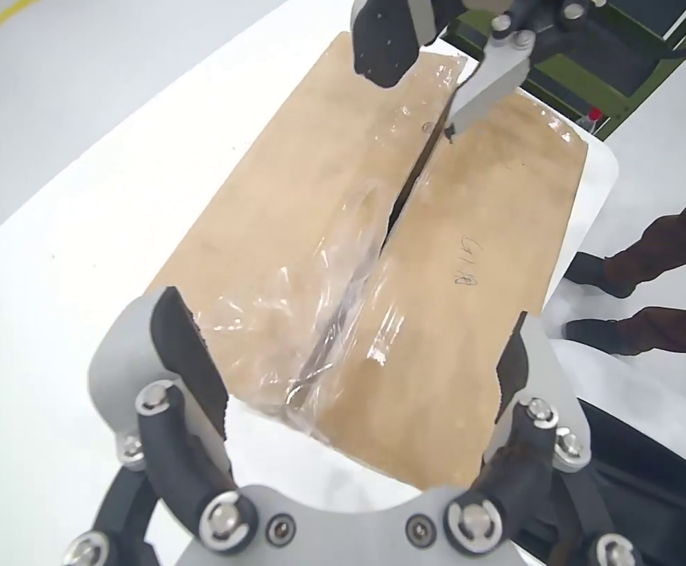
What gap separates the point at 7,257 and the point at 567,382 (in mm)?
570

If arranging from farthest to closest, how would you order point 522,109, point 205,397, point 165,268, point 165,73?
point 165,73 > point 522,109 > point 165,268 > point 205,397

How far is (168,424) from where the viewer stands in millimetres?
71

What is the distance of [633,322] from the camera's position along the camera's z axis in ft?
2.809

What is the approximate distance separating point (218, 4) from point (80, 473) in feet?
6.773

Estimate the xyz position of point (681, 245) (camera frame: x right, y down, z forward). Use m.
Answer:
(0.837, -0.095, 0.746)

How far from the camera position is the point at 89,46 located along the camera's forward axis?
4.924ft

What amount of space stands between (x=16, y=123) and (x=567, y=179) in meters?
1.947

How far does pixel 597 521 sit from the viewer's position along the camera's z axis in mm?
63

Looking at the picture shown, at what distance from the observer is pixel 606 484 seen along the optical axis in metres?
0.597

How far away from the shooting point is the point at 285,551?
0.053 meters

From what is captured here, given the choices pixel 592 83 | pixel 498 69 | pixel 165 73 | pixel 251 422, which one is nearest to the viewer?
pixel 498 69

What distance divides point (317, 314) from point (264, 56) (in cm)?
48.9

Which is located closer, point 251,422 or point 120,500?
point 120,500

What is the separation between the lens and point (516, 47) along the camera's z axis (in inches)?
6.10

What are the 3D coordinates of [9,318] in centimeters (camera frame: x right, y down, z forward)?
(-39.0, 4.1, 37.0)

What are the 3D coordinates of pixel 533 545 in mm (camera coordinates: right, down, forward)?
(345, 476, 540)

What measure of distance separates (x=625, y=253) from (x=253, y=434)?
1.115 meters

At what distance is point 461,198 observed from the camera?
240 mm

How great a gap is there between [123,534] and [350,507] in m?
0.308

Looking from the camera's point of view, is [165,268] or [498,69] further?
[165,268]

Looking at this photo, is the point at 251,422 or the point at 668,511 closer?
the point at 251,422

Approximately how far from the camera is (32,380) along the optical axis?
0.349 meters
